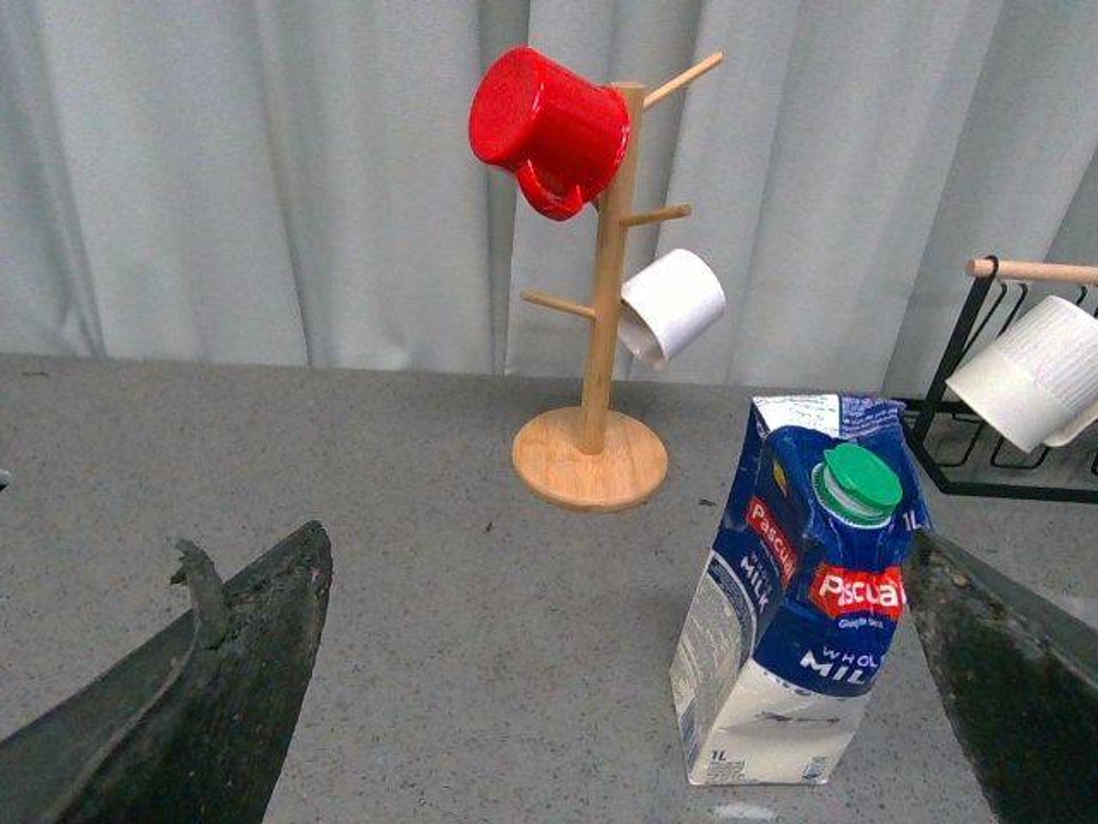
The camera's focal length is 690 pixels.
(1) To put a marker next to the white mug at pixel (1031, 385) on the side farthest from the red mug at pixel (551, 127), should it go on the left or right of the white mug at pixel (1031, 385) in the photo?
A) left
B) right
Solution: B
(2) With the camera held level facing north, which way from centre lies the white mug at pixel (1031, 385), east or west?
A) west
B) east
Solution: B
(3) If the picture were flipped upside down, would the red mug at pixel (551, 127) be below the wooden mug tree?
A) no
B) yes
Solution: B
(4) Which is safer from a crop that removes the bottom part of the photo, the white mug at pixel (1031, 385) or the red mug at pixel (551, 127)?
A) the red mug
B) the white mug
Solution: A
